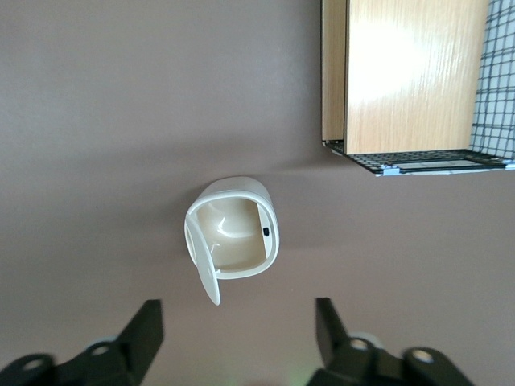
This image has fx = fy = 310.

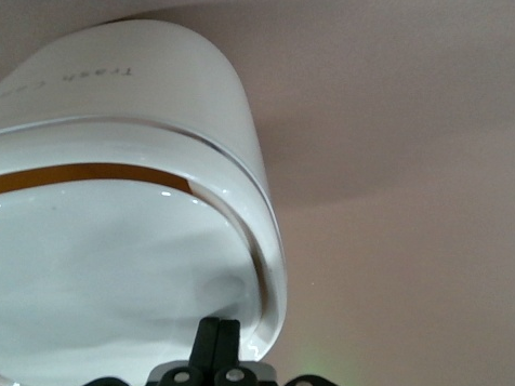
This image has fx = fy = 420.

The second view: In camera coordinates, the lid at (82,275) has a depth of 128 mm.
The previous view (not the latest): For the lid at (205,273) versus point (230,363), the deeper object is point (230,363).
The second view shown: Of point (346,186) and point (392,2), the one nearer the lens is point (392,2).
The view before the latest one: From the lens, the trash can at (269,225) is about 450 mm away.
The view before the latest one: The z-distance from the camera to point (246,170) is 560 mm.
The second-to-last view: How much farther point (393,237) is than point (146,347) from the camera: 477 mm.
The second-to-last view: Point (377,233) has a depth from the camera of 595 mm.
